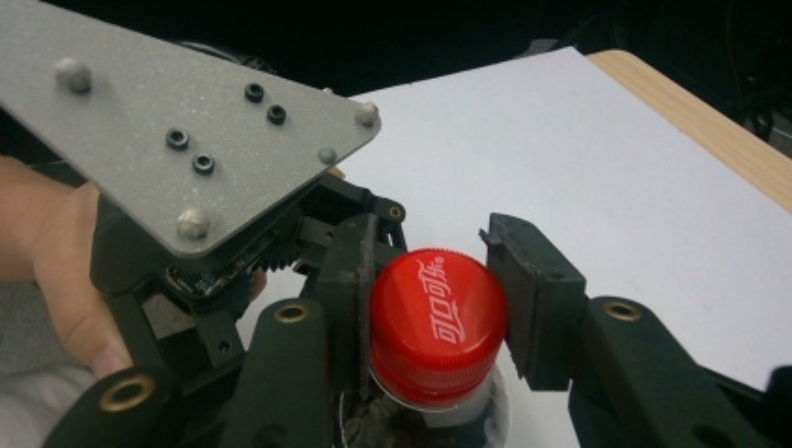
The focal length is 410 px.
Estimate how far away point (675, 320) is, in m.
0.303
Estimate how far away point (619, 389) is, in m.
0.057
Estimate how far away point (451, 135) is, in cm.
44.6
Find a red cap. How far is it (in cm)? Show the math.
Pixel: (436, 312)
Endpoints: (438, 249), (438, 407)
Span in pixels = 407 - 249 = 158 px
Physical span: about 3.8 cm
Distance = focal length * physical span / span in pixels = 410 * 3.8 / 158 = 9.9 cm
